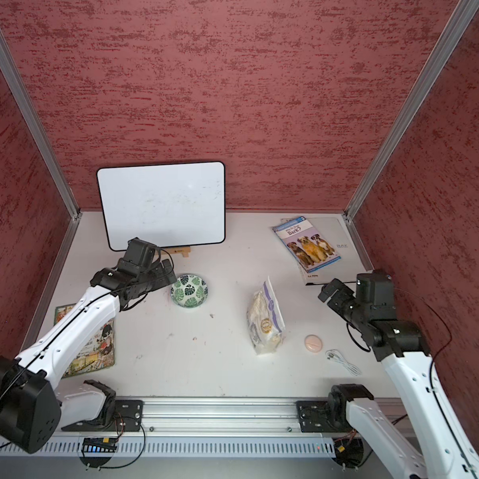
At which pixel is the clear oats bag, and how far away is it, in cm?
(266, 325), 76.7 cm
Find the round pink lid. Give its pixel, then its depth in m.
(313, 343), 0.871 m
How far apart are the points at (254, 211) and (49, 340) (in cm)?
99.0
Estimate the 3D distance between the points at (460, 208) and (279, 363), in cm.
63.7
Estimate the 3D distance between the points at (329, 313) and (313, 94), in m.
0.653
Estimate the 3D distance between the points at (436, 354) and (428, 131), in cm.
69.6
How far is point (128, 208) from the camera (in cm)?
97.3
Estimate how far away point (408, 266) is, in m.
0.933
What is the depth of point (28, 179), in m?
0.950
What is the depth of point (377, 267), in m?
1.105
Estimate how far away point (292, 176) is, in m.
1.134
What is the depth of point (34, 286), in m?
0.991
